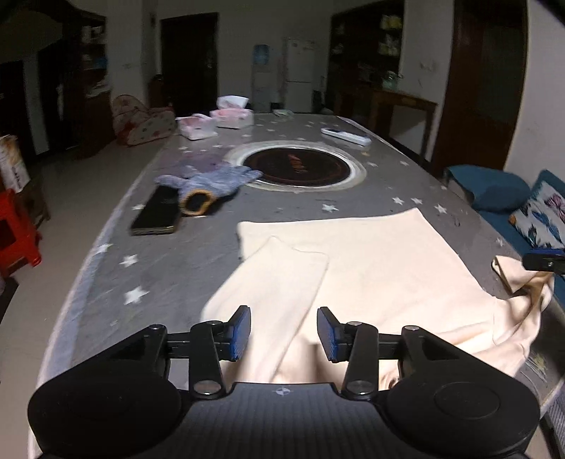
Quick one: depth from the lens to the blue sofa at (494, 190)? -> ~100.0 centimetres
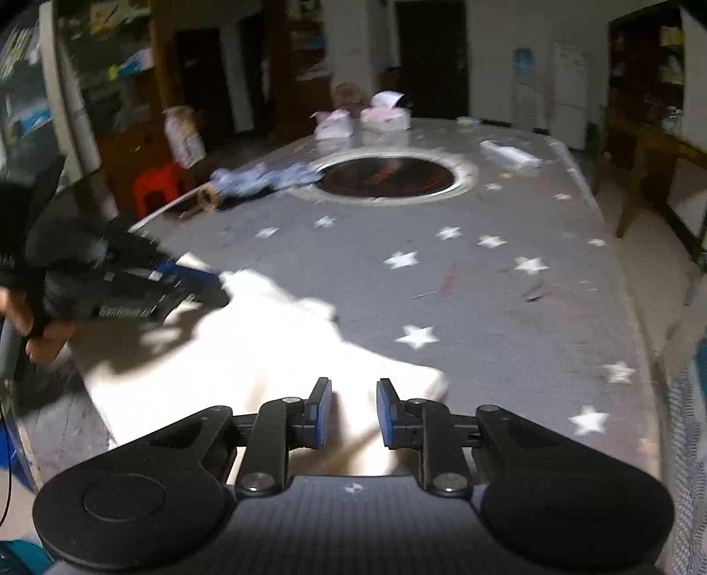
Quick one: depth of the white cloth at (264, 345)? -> ~20.7 centimetres
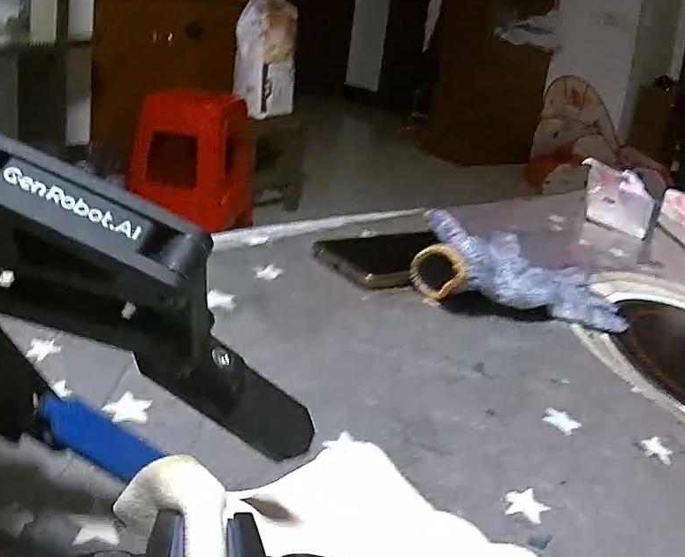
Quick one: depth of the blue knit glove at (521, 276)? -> ~53.5 centimetres
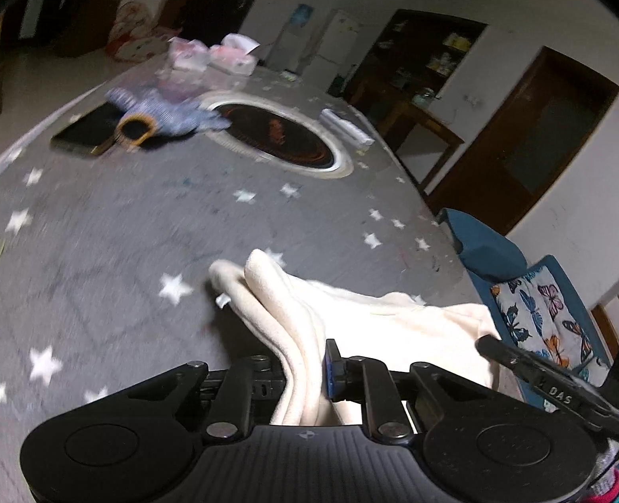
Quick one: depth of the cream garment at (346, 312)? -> ~19.2 centimetres
